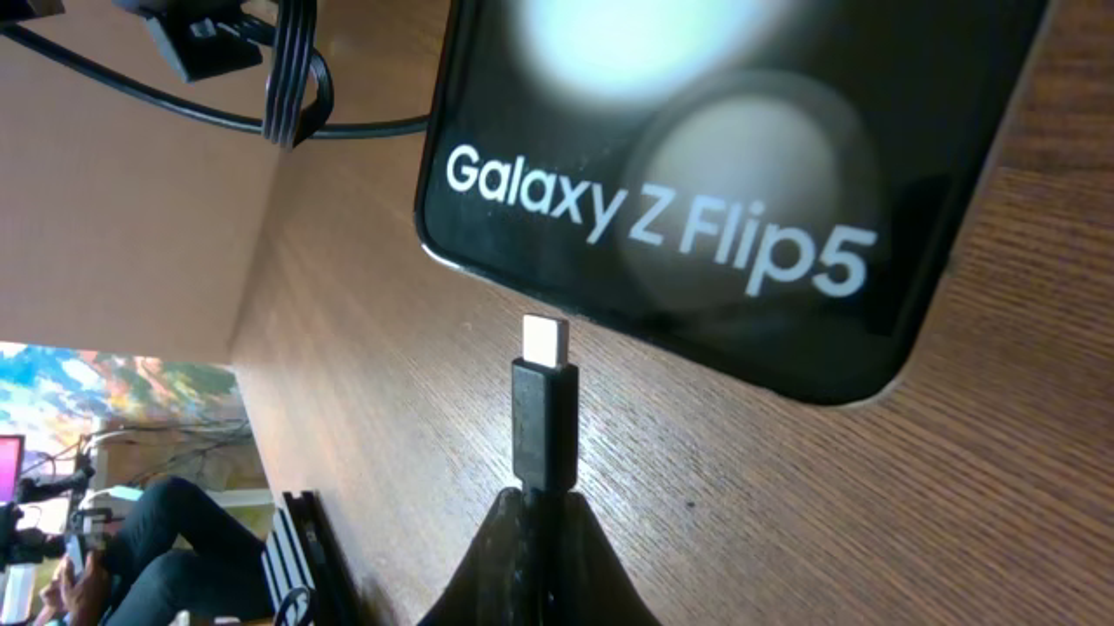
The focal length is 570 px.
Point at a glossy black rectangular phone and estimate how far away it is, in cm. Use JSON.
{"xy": [705, 164], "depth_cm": 6.1}
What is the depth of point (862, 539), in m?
0.140
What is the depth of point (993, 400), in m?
0.124
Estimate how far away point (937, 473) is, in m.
0.130
